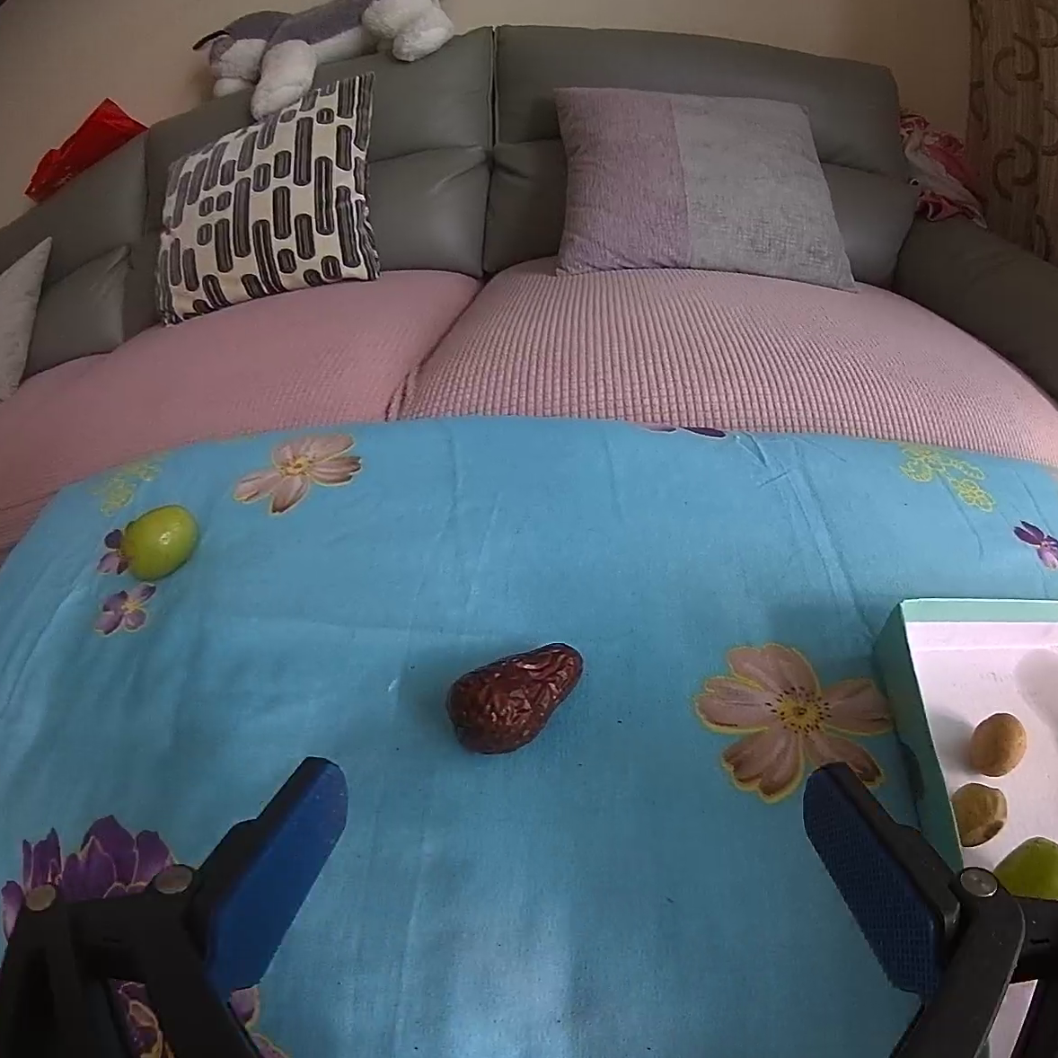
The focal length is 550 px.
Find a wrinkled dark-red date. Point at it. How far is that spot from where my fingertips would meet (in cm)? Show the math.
Where the fingertips would meet: at (570, 744), depth ~ 13.1 cm
Wrinkled dark-red date: at (515, 711), depth ~ 18.3 cm
Forward = object depth - fingertip depth = 18.3 - 13.1 = 5.2 cm
Right of the fingertips ~ -1.9 cm
Down from the fingertips ~ 0.3 cm
Total distance = sqrt(forward**2 + right**2 + down**2) = sqrt(5.2**2 + (-1.9)**2 + 0.3**2) = 5.5 cm
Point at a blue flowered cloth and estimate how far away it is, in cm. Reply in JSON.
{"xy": [562, 552], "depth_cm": 26.3}
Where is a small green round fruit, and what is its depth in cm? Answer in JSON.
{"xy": [158, 541], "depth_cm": 24.6}
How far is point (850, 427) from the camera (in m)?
0.372
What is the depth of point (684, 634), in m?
0.232
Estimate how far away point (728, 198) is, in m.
0.547
